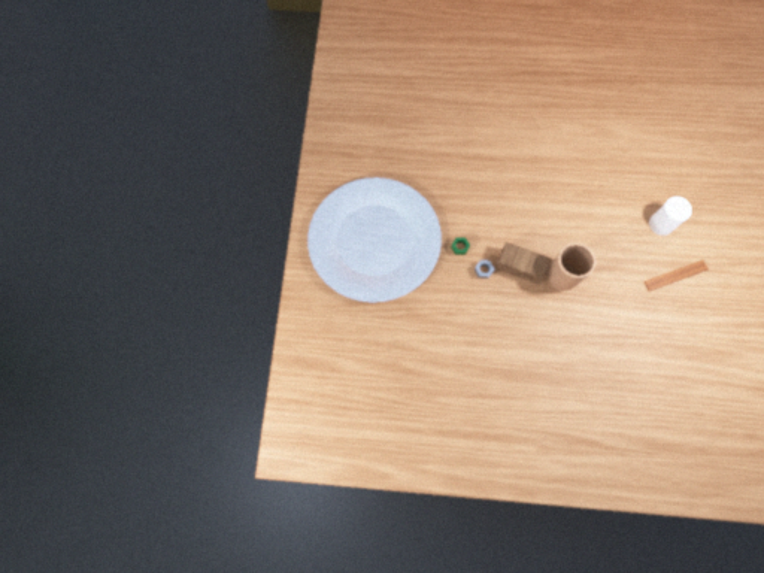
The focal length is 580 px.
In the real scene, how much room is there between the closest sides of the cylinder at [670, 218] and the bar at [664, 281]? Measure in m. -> around 0.072 metres
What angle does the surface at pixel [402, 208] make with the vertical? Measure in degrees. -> around 77 deg
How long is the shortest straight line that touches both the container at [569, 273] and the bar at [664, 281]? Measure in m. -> around 0.124 metres
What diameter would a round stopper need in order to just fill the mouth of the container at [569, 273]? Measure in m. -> around 0.059 metres
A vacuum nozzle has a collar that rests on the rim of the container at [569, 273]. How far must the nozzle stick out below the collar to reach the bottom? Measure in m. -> around 0.086 metres
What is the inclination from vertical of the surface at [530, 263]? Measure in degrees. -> around 89 deg
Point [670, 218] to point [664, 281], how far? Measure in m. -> around 0.121 metres
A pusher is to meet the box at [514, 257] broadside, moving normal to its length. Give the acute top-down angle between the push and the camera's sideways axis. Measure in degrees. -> around 63 deg
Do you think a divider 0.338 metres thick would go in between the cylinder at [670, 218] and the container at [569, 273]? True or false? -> false
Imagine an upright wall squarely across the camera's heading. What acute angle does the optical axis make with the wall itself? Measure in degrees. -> around 17 deg
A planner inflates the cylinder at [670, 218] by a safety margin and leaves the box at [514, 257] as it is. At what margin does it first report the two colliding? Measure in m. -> around 0.226 metres
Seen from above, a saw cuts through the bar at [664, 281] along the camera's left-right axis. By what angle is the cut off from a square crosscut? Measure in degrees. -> around 74 deg
